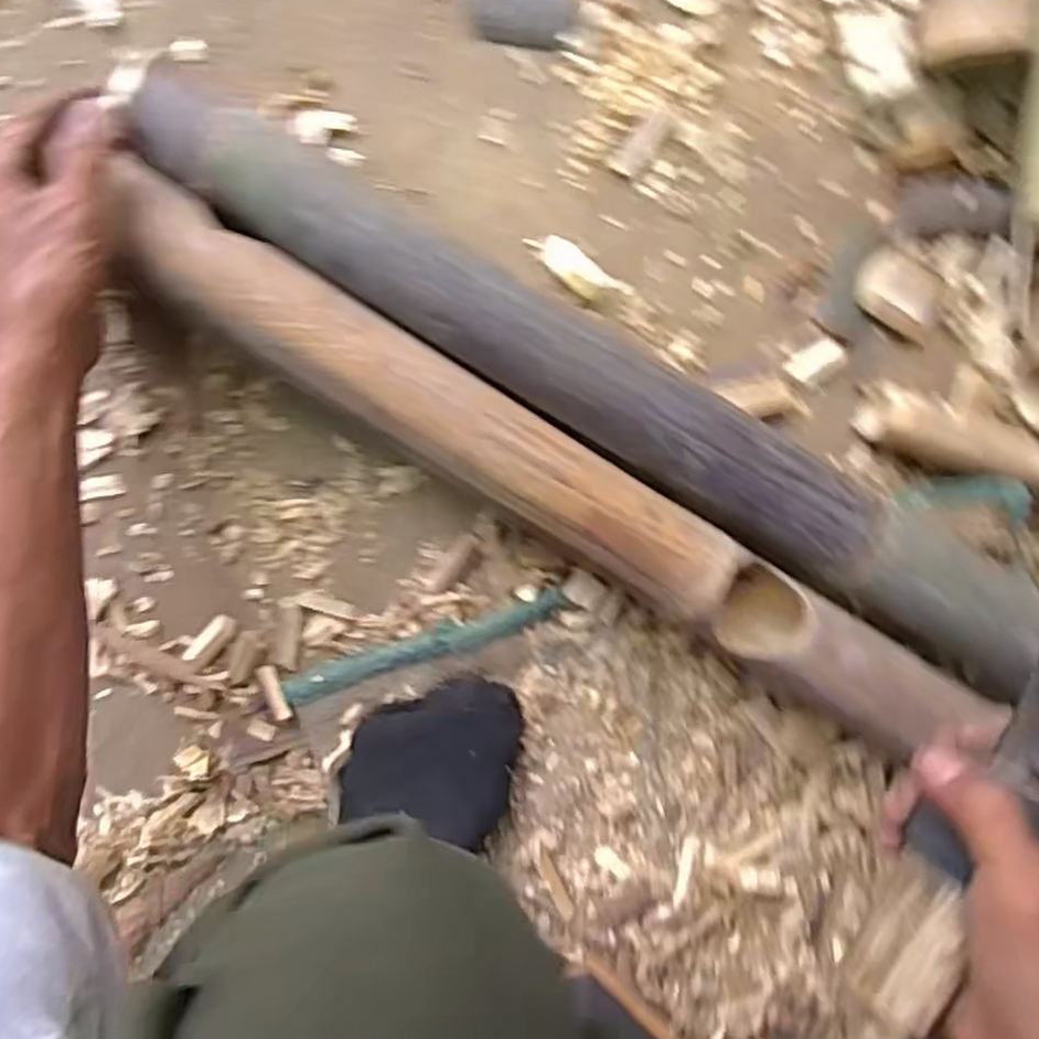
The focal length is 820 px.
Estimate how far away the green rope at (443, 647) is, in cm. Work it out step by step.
Endpoints: (283, 696), (569, 601)
Actual size ≈ 20.1 cm
Size in the image = sqrt((569 - 283)^2 + (696 - 601)^2) = 301 px
Distance = focal length * actual size / size in the image = 820 * 20.1 / 301 = 54.8 cm
